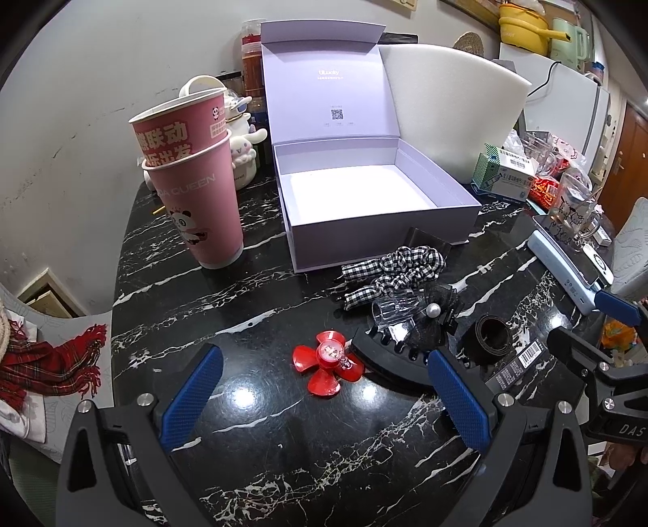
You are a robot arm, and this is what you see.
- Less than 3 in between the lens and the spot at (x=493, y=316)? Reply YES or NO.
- NO.
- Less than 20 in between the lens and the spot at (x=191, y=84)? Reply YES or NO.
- YES.
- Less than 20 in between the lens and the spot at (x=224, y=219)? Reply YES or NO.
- YES.
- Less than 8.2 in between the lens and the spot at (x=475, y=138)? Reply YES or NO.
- NO.
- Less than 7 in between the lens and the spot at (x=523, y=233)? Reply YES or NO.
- NO.
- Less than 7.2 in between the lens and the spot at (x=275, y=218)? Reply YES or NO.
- NO.
